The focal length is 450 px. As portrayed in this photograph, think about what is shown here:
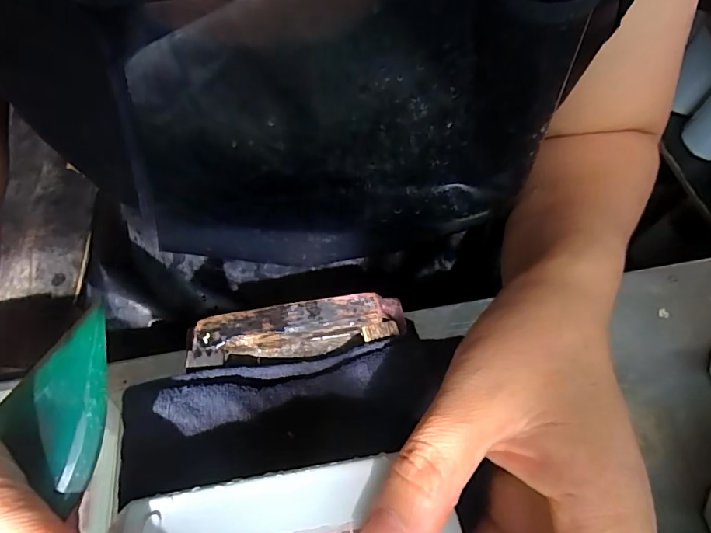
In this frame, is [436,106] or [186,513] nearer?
[186,513]

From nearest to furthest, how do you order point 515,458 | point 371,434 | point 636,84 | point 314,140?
point 515,458 → point 371,434 → point 314,140 → point 636,84

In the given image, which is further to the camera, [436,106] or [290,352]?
[290,352]

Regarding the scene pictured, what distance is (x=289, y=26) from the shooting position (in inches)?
7.16

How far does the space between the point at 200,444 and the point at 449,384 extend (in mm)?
120

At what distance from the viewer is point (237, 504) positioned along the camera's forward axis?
0.139 metres

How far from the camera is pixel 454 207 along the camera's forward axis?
0.244 metres

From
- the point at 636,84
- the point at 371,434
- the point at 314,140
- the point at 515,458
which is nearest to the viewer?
the point at 515,458

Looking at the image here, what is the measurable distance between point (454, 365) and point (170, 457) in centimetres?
13.0

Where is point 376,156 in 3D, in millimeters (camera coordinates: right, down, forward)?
(10, -54, 219)

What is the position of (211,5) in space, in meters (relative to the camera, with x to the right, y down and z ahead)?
(-0.056, -0.103, 0.178)

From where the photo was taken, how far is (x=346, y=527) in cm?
13.1

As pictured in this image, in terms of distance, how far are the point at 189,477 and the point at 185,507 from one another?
2.12 inches

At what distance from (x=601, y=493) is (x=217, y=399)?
0.144 meters

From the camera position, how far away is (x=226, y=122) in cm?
20.4

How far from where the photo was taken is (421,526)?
0.391ft

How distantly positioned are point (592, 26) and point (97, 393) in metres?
0.221

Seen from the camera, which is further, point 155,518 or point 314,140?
point 314,140

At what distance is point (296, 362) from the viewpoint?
0.727 feet

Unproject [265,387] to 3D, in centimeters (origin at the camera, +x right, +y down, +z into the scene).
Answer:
(-4.1, 5.4, 20.3)

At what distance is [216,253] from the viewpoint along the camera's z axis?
27.1 centimetres

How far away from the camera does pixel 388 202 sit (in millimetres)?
245

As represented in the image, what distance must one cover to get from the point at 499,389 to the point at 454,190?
0.429ft
